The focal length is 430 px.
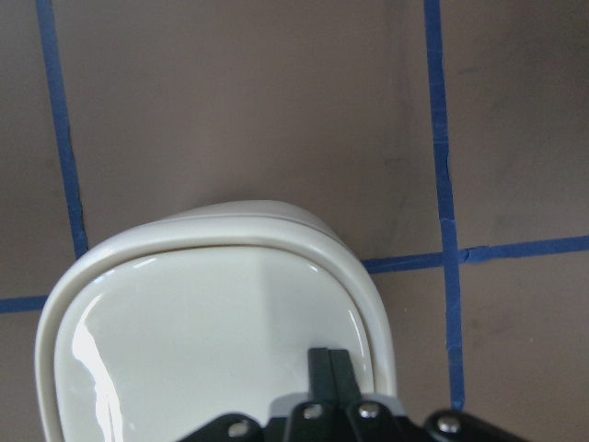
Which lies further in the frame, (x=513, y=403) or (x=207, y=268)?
(x=513, y=403)

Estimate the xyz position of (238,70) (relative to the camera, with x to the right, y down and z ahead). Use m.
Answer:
(-0.039, -0.094, 0.269)

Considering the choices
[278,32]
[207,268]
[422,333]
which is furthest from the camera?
[422,333]

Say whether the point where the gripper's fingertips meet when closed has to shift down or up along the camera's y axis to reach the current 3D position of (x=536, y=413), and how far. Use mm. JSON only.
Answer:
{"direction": "down", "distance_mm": 78}

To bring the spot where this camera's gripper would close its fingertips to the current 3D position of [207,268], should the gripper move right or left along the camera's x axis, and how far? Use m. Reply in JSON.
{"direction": "left", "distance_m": 0.043}

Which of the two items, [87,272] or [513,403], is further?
[513,403]

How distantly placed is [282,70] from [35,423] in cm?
29.9

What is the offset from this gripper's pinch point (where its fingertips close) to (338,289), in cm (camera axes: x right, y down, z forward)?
(0.3, -3.5, -0.8)

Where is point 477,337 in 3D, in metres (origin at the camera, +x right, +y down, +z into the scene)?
(0.122, 0.082, 0.292)

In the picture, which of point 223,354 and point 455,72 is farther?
point 455,72

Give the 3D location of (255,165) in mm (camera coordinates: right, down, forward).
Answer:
(-29, -34, 277)

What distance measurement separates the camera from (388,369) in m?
0.158

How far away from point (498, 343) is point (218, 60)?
0.266m

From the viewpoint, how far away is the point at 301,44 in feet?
0.878

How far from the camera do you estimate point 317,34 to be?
0.875 ft

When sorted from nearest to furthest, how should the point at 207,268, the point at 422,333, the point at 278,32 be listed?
the point at 207,268 < the point at 278,32 < the point at 422,333

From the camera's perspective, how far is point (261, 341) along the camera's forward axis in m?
0.155

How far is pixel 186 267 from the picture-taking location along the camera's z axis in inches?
5.86

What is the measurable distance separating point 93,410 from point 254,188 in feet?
0.518

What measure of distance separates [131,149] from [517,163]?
0.252m

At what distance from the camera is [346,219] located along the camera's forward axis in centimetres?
28.2

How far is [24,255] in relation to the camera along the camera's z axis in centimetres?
28.3

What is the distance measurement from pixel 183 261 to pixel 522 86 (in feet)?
0.792

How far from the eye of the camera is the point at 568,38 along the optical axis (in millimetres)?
267

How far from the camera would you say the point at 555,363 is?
0.294 metres

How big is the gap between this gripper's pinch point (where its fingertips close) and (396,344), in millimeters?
146

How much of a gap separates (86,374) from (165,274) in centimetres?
5.0
